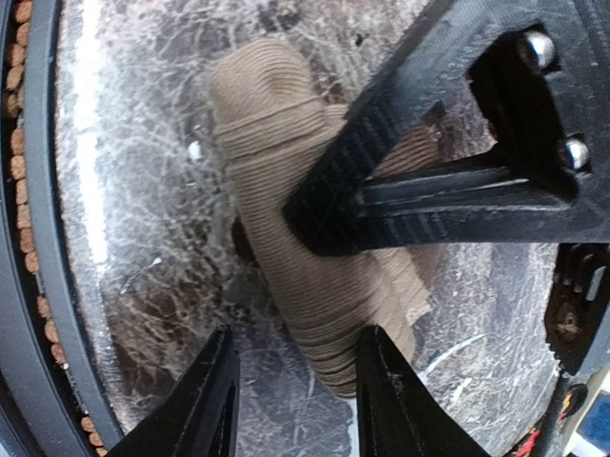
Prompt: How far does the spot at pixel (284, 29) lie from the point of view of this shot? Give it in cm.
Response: 9.0 cm

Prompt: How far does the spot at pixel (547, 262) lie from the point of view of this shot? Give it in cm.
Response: 17.0 cm

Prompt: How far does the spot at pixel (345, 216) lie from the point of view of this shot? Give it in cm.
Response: 7.2 cm

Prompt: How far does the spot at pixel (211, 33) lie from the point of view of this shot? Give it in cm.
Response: 8.3 cm

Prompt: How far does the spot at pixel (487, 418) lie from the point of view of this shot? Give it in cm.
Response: 18.5 cm

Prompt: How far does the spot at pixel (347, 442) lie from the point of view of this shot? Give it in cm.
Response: 13.4 cm

